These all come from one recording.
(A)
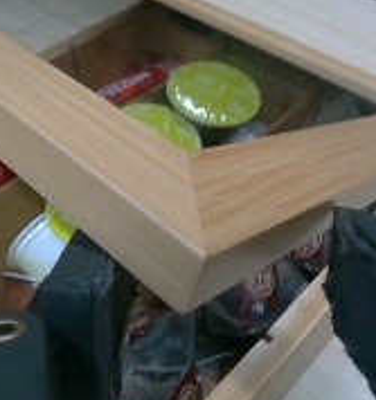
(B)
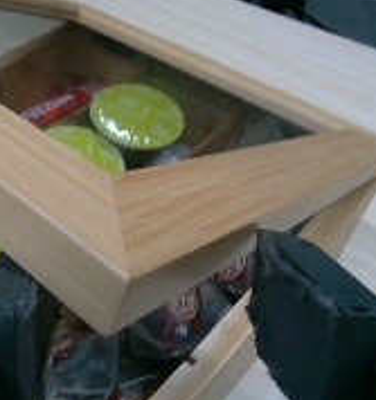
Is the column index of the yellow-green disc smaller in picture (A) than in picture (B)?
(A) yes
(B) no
(B) no
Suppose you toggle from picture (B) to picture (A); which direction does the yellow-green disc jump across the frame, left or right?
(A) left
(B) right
(B) right
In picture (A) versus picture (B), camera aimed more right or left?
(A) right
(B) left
(B) left
